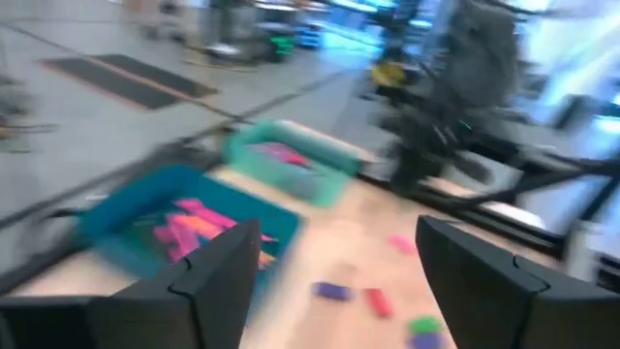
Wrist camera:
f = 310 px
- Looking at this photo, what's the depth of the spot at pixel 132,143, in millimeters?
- The camera is 2212mm from the spot at pixel 132,143.
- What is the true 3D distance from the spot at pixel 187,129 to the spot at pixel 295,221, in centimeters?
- That's roughly 236.6cm.
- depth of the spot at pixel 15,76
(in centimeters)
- Around 267.2cm.
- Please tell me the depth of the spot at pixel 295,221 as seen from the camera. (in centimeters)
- It's 49.5cm away.
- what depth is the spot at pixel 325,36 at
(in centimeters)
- 594.7cm or so.
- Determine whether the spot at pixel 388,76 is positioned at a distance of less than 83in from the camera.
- yes
